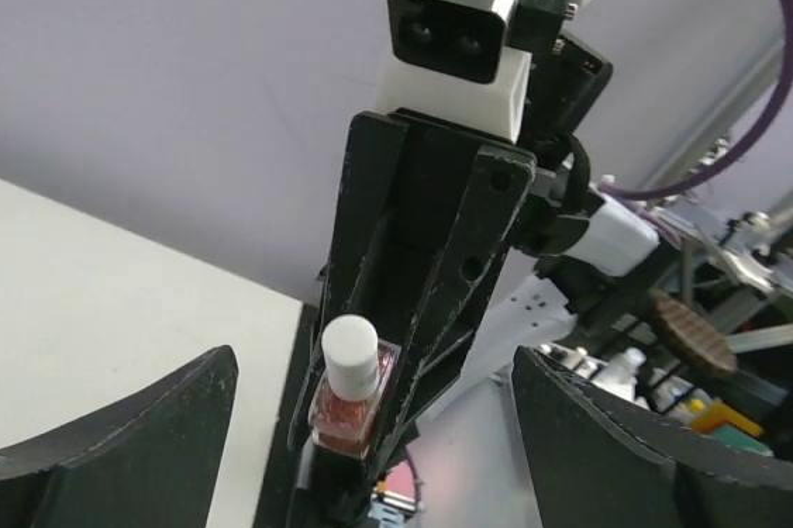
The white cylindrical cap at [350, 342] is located 1 centimetre from the end effector's fingertips.
